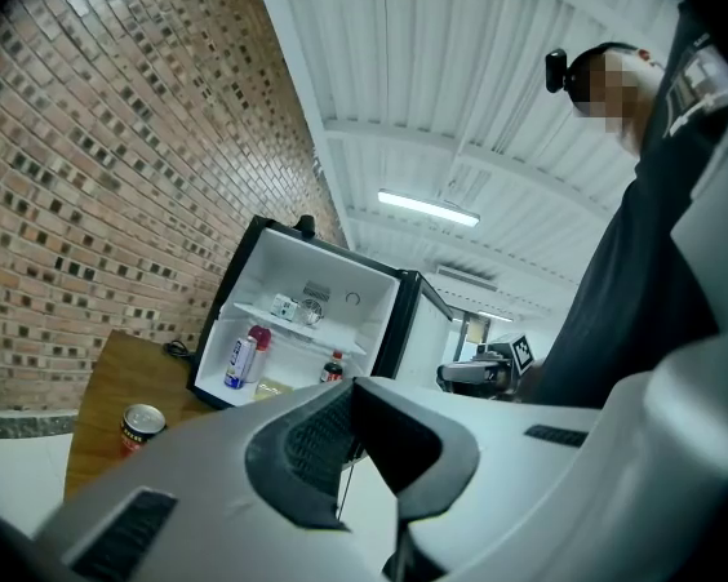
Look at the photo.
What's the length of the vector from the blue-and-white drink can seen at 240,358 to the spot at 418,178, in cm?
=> 244.1 centimetres
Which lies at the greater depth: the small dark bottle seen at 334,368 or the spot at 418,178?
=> The spot at 418,178
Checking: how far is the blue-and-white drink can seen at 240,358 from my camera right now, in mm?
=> 423 millimetres
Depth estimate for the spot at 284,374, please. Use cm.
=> 58.5 centimetres
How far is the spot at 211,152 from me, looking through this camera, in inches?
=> 27.5 inches
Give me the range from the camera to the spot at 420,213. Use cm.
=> 273.1 centimetres
